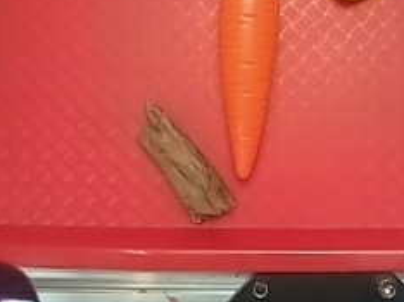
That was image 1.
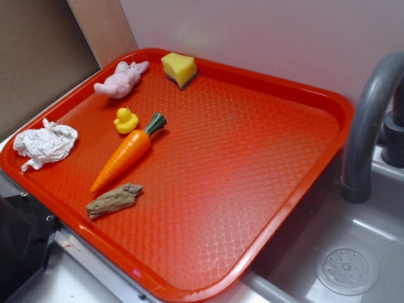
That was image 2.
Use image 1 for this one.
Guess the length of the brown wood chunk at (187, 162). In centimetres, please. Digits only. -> 6.3
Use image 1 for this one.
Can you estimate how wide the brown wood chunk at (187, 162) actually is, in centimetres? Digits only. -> 2.1
